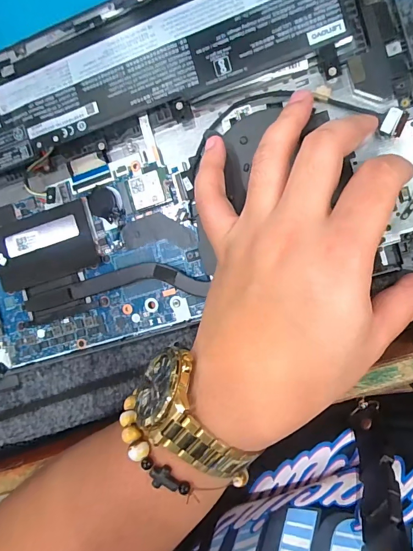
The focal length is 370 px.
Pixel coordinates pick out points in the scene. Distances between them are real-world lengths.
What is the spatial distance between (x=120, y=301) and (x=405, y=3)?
256 millimetres

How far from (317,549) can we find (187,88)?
0.977 feet

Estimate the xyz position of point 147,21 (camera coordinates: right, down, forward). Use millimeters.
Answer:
(-35, -161, 246)

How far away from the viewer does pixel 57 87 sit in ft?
0.866

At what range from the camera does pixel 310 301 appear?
0.155 metres

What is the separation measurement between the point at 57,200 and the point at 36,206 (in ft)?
0.058

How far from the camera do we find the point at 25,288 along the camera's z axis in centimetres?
28.3

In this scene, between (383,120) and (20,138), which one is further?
(20,138)

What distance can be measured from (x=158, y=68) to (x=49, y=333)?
194mm

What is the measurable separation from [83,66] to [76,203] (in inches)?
3.49

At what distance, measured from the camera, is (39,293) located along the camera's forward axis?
279 millimetres

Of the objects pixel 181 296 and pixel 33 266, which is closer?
pixel 181 296

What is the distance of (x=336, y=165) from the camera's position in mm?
174

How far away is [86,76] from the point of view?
0.257m

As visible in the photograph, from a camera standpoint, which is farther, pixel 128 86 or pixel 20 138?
pixel 20 138

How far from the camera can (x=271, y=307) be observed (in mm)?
162

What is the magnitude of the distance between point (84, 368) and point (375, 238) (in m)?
0.219

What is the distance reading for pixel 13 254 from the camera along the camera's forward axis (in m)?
0.278

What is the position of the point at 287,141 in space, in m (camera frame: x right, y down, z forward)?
(0.044, -0.070, 0.190)

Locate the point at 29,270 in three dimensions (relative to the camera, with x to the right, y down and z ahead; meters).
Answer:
(-0.120, -0.003, 0.279)

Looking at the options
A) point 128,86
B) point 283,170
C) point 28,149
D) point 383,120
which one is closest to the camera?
point 283,170

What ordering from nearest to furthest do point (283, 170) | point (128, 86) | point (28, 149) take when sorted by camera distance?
point (283, 170), point (128, 86), point (28, 149)

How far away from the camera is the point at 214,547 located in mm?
235
